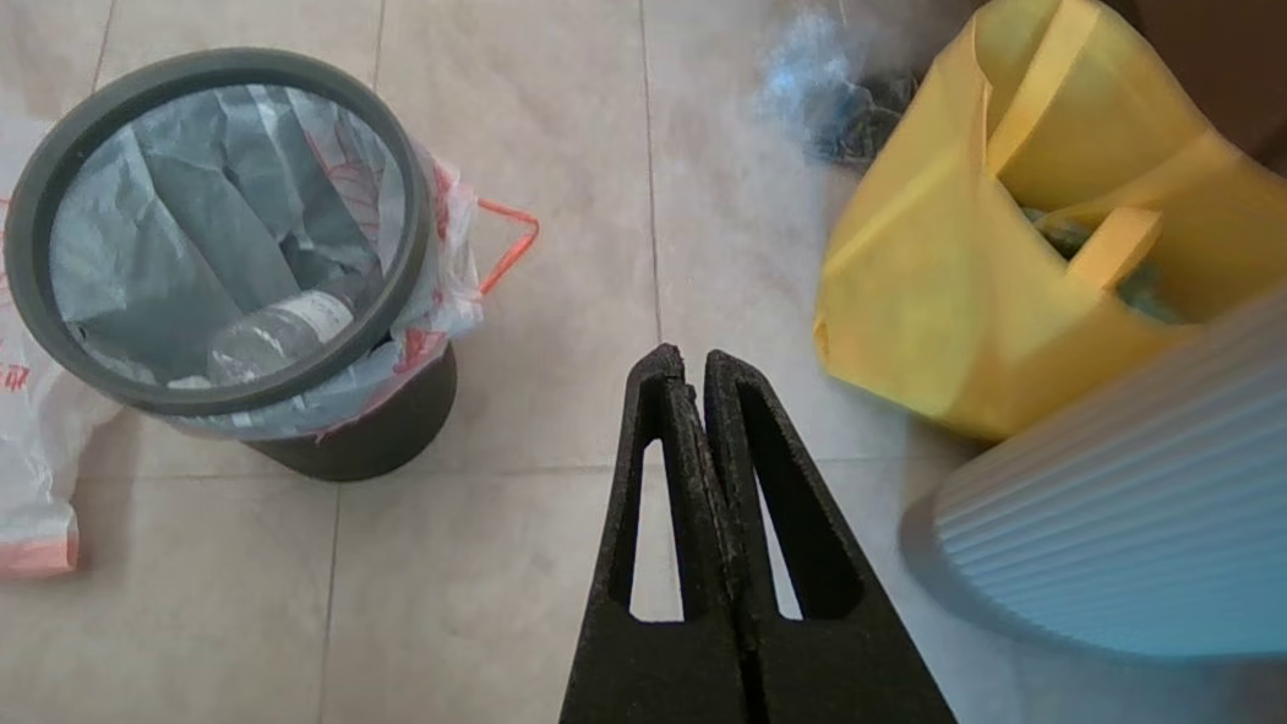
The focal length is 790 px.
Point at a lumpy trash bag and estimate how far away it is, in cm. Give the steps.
Position in the image: (981, 328)
Opposite edges: (911, 408), (1189, 100)
Apparent size = sqrt((1189 - 911)**2 + (408 - 100)**2) = 415 px
True size ~ 30.1 cm
Distance = focal length * true size / apparent size = 790 * 30.1 / 415 = 57.3 cm
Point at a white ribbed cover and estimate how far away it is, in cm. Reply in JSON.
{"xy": [1188, 524], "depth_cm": 40.1}
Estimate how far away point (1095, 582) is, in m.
0.505
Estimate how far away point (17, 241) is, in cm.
49.1
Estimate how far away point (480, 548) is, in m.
0.720
